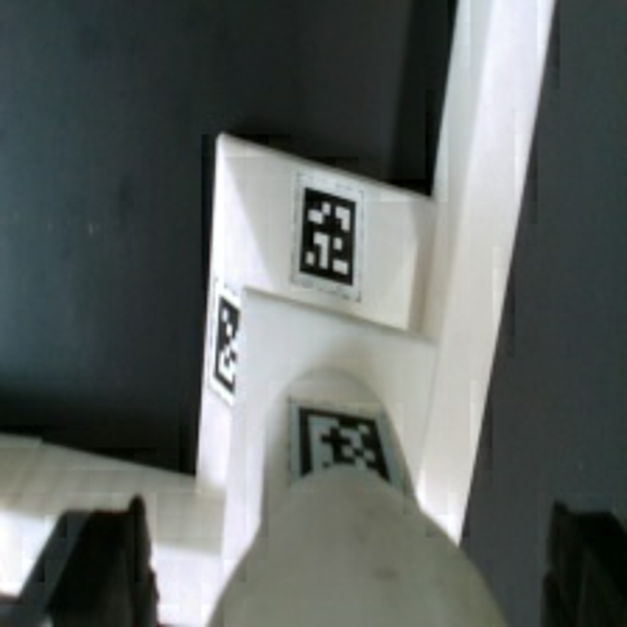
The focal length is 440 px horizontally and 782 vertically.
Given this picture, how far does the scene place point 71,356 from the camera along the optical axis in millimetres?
182

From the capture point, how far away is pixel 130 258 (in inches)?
6.96

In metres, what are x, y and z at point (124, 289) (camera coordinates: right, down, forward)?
(-0.078, -0.004, 0.179)

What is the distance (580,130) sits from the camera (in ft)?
0.601

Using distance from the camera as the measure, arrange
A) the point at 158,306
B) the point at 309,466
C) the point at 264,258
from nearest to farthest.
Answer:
1. the point at 309,466
2. the point at 264,258
3. the point at 158,306

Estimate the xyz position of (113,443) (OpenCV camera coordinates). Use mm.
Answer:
(-87, 33, 190)

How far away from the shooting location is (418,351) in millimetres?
125

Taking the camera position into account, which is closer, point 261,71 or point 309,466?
point 309,466

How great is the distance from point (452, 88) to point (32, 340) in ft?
0.577

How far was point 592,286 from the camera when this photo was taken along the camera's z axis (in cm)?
19.6

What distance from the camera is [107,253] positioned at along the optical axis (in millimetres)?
176

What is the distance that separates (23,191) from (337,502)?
0.514 feet

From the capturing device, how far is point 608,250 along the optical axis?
0.193 m

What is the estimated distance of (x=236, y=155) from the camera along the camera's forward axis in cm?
16.2

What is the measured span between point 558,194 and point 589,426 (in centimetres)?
6.7

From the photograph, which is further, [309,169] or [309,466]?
[309,169]

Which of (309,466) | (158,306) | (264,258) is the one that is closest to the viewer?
(309,466)

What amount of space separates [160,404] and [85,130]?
2.66 inches

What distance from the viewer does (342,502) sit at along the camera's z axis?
7.2 cm

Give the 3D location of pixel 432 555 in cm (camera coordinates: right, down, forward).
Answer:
(1.7, 2.0, 6.4)

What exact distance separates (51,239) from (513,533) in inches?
8.52

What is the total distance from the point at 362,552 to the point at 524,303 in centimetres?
15.8
